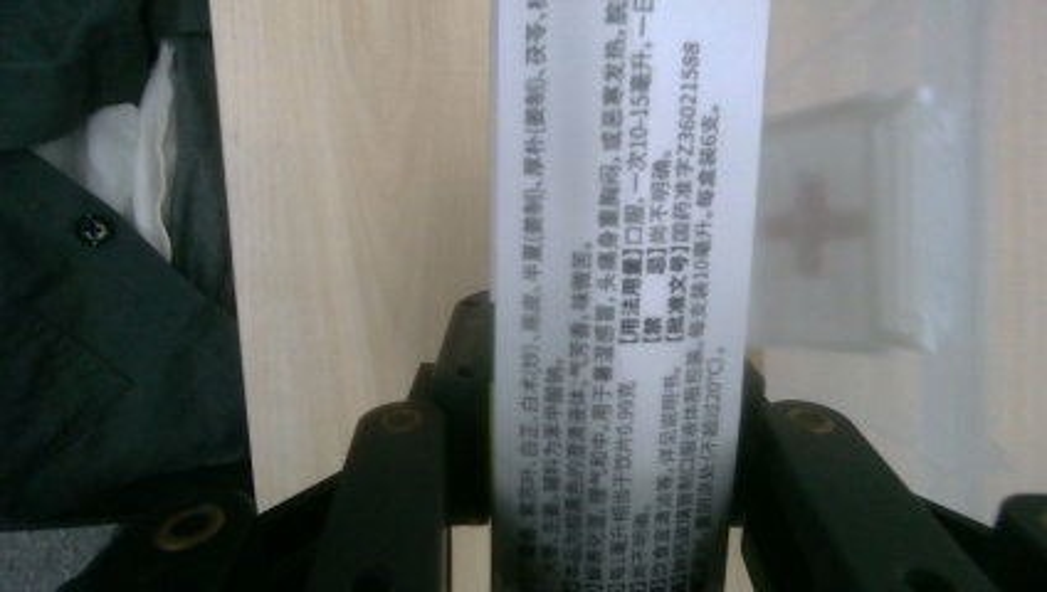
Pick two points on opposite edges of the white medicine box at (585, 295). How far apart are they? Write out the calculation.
True size ≈ 3.2 cm
Edge pixels: (492, 294), (748, 297)
Apparent size = √((748 - 492)² + (297 - 294)²) = 256 px
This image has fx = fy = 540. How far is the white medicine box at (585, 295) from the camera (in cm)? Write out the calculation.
Distance from the camera = focal length · true size / apparent size = 540 · 3.2 / 256 = 6.8 cm
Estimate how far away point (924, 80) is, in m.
0.222
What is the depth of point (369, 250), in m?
0.214
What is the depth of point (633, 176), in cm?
6.2
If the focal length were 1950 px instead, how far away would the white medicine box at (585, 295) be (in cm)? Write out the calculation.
Distance from the camera = focal length · true size / apparent size = 1950 · 3.2 / 256 = 24.4 cm
